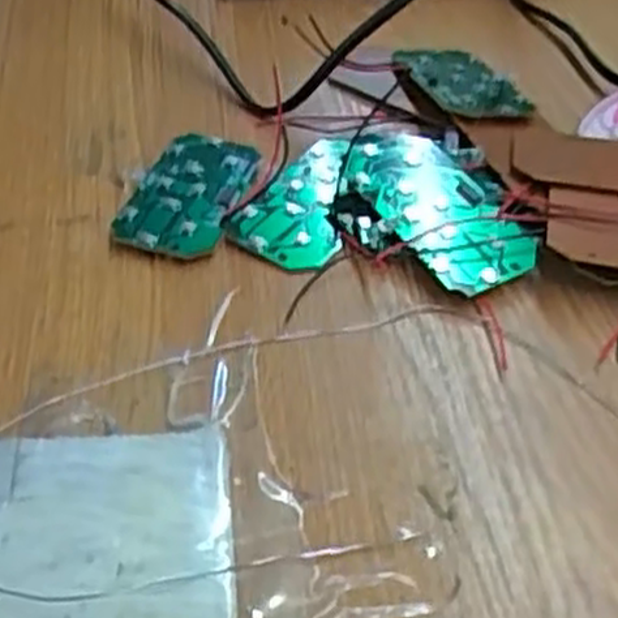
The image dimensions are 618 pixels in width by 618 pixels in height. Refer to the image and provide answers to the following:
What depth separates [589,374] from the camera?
0.30 meters

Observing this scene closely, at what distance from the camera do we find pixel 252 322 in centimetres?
31.0

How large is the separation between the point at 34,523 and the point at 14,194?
0.16 meters

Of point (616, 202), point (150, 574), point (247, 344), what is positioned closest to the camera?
point (150, 574)

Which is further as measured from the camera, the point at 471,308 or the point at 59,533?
the point at 471,308

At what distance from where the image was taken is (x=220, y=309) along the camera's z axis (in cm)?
31.3

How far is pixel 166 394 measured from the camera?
282 mm

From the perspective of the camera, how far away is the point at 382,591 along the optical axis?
0.24 metres

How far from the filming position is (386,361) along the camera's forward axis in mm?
299

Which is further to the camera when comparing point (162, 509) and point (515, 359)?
point (515, 359)

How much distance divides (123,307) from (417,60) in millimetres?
185

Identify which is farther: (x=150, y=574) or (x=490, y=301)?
(x=490, y=301)

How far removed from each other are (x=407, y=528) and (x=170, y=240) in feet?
0.44

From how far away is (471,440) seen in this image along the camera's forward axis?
0.908ft

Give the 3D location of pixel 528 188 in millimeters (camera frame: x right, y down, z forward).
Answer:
(75, -42, 348)

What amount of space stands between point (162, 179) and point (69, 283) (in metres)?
0.06

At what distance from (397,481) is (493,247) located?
97mm

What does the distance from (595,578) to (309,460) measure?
76mm

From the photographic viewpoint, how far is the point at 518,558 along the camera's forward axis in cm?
24.9

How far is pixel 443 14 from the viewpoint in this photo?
1.623 feet

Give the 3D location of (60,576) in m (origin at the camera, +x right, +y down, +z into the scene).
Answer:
(-0.060, 0.065, 0.230)

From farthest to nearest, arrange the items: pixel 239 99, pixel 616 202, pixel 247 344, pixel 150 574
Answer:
pixel 239 99
pixel 616 202
pixel 247 344
pixel 150 574

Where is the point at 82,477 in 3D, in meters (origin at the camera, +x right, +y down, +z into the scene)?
(-0.059, 0.044, 0.251)
